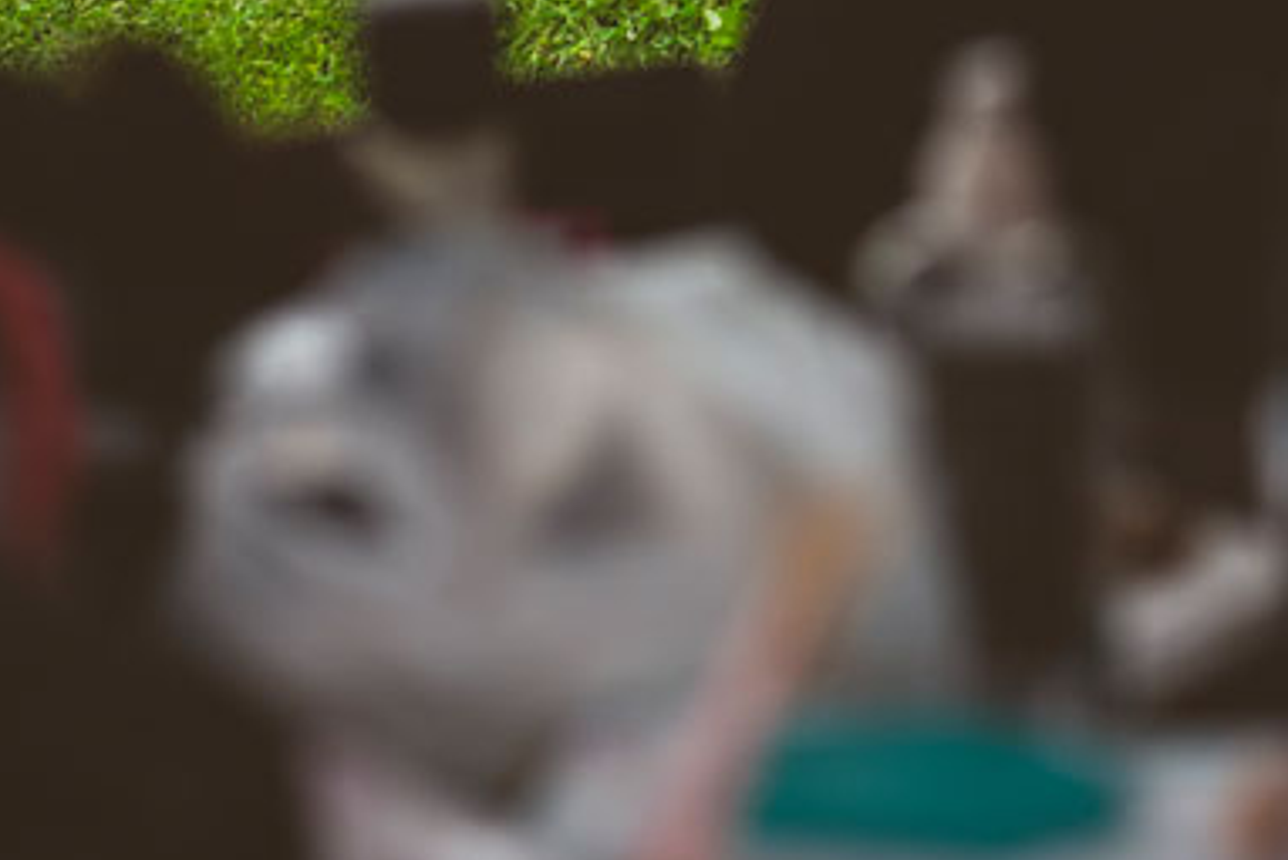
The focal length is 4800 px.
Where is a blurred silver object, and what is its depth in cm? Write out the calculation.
Position in the image: (541, 497)
Endpoints: (190, 544), (912, 450)
Size in pixels = √((912 − 190)² + (544 − 450)²) = 728 px
Real size ≈ 25.6 cm
Distance from the camera = focal length × real size / size in pixels = 4800 × 25.6 / 728 = 168.8 cm
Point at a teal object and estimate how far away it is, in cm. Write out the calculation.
Position in the image: (932, 790)
Endpoints: (760, 787), (1124, 794)
Size in pixels = √((1124 − 760)² + (794 − 787)²) = 364 px
Real size ≈ 12.3 cm
Distance from the camera = focal length × real size / size in pixels = 4800 × 12.3 / 364 = 162.2 cm
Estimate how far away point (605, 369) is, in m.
1.679
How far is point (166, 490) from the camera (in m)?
1.752
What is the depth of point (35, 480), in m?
1.736
